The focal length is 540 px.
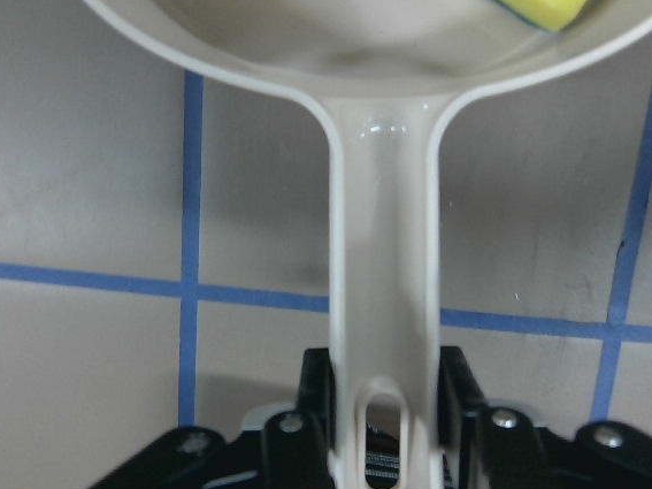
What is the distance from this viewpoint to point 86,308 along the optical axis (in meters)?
0.314

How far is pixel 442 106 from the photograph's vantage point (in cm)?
15.0

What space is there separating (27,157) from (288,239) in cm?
14.9

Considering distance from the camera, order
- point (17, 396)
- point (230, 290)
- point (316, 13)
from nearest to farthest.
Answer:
1. point (316, 13)
2. point (230, 290)
3. point (17, 396)

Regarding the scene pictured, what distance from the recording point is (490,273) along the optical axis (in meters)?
0.290

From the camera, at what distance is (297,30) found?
0.197 metres

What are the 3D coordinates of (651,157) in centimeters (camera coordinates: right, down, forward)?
(16.8, -4.5, 27.1)

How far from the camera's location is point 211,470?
0.102 meters

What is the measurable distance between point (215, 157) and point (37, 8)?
0.118 meters

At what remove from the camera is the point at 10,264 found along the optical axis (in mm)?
313

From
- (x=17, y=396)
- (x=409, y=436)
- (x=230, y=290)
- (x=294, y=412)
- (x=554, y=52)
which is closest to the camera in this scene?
(x=294, y=412)

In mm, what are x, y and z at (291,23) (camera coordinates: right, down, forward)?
(-13, -81, 197)

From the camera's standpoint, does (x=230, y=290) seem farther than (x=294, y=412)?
Yes

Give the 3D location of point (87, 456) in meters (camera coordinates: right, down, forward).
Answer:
(-0.146, 0.130, 0.334)

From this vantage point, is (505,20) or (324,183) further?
(324,183)

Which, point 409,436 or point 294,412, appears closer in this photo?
point 294,412

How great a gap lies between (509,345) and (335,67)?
18.6 centimetres

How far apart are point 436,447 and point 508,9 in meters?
0.151

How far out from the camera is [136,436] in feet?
1.077

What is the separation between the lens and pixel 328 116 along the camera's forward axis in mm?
148

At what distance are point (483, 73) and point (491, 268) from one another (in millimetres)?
126

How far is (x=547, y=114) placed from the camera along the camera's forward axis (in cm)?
27.1

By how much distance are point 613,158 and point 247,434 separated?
245 millimetres
